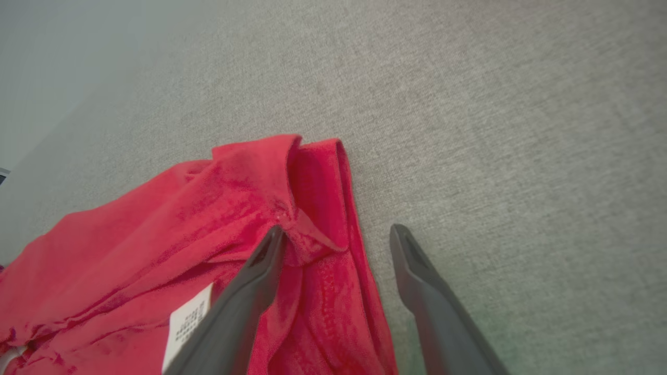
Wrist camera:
the spot at pixel column 189, row 114 camera distance:
18.4 cm
more remote of the spot at pixel column 552, row 293 and the spot at pixel column 125, row 76:
the spot at pixel column 125, row 76
sensor-to-spot at pixel column 490, row 275 distance:
9.0 cm
viewer distance to the spot at pixel column 590, row 223:
8.3 cm
the spot at pixel column 308, row 82 depth from viewpoint:
14.6 cm
the spot at pixel column 308, row 82 to the spot at pixel column 125, row 76 dist:
28.0 cm
